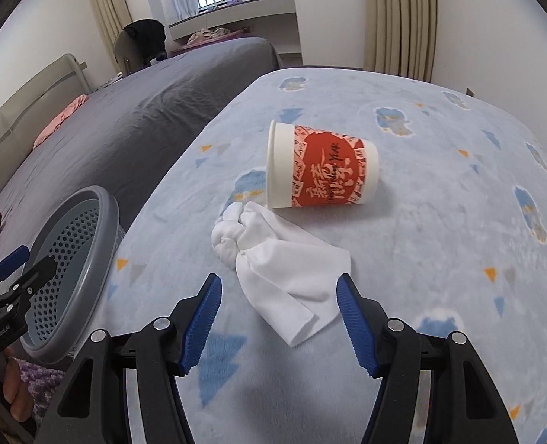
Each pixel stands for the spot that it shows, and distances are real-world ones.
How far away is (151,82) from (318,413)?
88.6 cm

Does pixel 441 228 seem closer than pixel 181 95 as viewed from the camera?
Yes

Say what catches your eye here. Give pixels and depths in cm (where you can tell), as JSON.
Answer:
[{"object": "basket", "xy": [73, 271]}, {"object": "knotted white tissue", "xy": [278, 263], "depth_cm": 14.3}, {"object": "red-and-white paper cup", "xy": [322, 166], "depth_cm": 14.9}, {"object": "light blue blanket", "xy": [445, 233], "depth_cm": 15.6}]

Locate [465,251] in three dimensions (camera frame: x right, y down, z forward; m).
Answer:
(0.163, 0.024, 0.142)

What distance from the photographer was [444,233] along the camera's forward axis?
157 mm

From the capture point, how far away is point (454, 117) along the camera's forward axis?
26.5cm

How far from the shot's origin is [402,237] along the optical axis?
163mm

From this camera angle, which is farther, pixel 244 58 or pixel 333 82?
pixel 244 58

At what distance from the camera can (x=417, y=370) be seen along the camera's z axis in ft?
0.16

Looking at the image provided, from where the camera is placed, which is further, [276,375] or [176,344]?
[276,375]

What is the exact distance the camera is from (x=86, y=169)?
34.2 centimetres

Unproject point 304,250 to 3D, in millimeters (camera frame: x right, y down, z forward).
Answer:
(20, 18, 148)

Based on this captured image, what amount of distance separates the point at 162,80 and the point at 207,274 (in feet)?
2.26

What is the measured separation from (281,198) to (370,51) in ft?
5.87

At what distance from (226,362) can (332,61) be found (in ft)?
6.69

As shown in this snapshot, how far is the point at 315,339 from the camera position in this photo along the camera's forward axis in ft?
0.43

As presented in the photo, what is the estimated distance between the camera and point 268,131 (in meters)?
0.28

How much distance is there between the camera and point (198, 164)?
10.24 inches
